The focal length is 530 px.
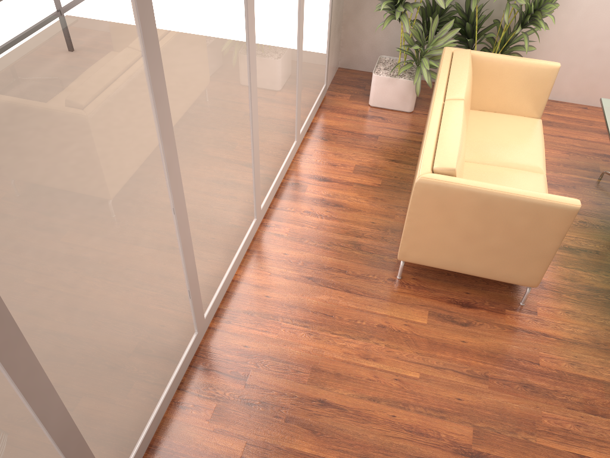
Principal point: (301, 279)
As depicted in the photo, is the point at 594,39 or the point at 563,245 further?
the point at 594,39

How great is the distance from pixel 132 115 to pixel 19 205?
0.59 metres

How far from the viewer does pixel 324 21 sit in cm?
436

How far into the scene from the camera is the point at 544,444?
2.67m

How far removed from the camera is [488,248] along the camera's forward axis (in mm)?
3060

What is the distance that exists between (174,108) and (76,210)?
2.29 feet

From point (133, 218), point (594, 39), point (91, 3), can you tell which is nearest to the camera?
point (91, 3)

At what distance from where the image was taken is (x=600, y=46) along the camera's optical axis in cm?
471

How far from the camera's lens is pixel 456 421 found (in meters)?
2.75

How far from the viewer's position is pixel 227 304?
3.24 metres

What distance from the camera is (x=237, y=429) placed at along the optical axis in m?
2.68

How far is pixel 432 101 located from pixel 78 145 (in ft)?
8.36

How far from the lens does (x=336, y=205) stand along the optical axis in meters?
3.93

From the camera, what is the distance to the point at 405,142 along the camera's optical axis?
14.9ft

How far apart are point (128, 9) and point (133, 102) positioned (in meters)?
0.29

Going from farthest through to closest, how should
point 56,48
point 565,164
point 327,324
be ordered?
point 565,164
point 327,324
point 56,48

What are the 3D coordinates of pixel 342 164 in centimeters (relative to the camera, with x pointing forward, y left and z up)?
(430, -34, 95)

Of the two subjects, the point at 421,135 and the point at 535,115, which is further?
the point at 421,135

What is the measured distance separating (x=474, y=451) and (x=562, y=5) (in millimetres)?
4028

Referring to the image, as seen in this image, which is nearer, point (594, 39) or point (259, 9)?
point (259, 9)

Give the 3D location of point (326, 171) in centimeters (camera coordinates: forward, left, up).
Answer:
(423, -21, 87)

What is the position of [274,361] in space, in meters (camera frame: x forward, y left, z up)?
(2.96, 0.15, -0.46)

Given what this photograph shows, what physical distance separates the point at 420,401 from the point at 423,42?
3187 millimetres
